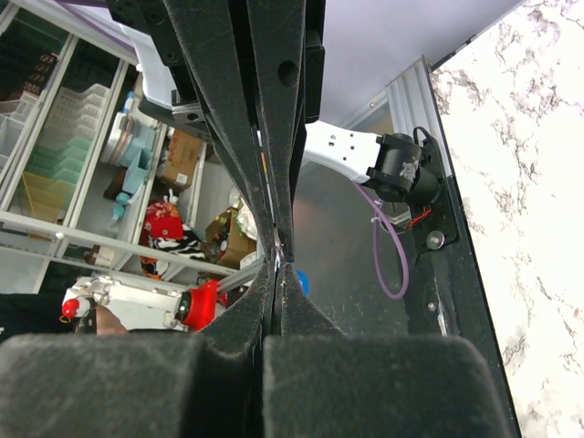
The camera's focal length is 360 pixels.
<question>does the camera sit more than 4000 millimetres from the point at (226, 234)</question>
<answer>no</answer>
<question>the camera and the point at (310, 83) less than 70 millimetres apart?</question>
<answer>no</answer>
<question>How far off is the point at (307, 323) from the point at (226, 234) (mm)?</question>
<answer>2286 millimetres</answer>
